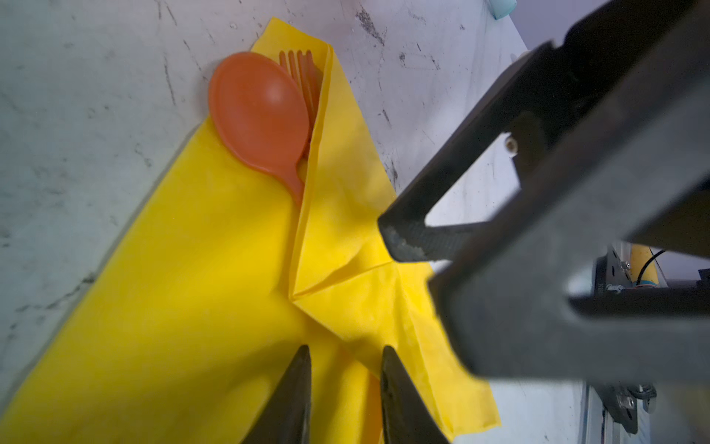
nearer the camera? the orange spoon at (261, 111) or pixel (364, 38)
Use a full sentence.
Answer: Of the orange spoon at (261, 111) and pixel (364, 38), nearest the camera position is the orange spoon at (261, 111).
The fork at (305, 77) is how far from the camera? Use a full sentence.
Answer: The z-distance from the camera to the fork at (305, 77) is 121 millimetres.
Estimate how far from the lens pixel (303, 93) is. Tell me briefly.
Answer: Pixel (303, 93) appears at a camera distance of 119 millimetres.
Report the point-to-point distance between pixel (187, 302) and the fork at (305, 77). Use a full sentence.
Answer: The distance separating pixel (187, 302) and the fork at (305, 77) is roughly 103 millimetres.
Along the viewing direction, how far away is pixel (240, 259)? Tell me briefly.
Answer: In camera coordinates, pixel (240, 259) has a depth of 94 millimetres.
